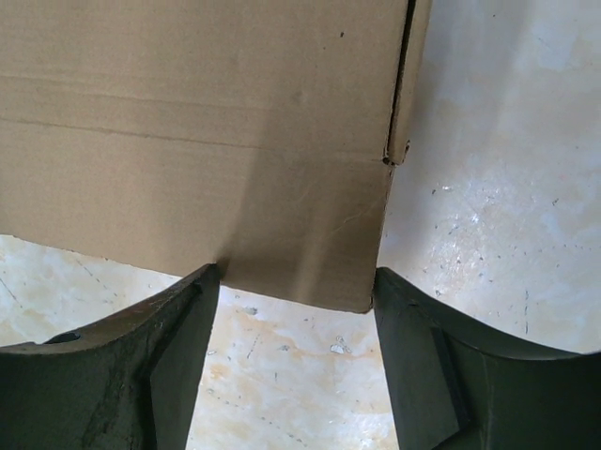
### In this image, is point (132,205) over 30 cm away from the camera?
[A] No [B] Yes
[A] No

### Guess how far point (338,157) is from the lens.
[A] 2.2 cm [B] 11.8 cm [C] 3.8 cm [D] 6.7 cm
[B] 11.8 cm

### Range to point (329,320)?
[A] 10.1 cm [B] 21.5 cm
[B] 21.5 cm

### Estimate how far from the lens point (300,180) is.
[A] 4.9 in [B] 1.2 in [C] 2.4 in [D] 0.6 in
[A] 4.9 in

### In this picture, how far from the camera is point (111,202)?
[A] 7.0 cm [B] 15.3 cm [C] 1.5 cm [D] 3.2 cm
[B] 15.3 cm

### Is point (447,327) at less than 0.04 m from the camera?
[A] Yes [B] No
[B] No

